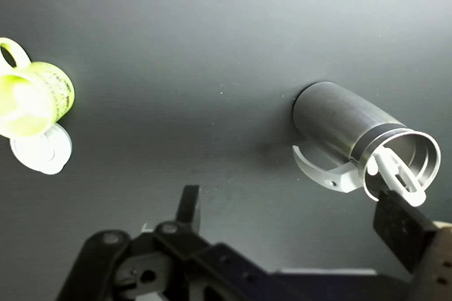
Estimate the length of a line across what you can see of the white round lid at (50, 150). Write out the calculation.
Actual span ≈ 8.3 cm
Edges: (20, 161), (71, 143)
Apparent span = √((71 - 20)² + (161 - 143)²) = 54 px
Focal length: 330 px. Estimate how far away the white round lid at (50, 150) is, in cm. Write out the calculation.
Distance from the camera = focal length · actual span / apparent span = 330 · 8.3 / 54 = 50.7 cm
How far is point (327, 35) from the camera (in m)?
0.502
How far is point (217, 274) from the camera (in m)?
0.086
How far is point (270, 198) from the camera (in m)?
0.612
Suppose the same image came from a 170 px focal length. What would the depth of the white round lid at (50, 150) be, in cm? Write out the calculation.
Distance from the camera = focal length · actual span / apparent span = 170 · 8.3 / 54 = 26.1 cm
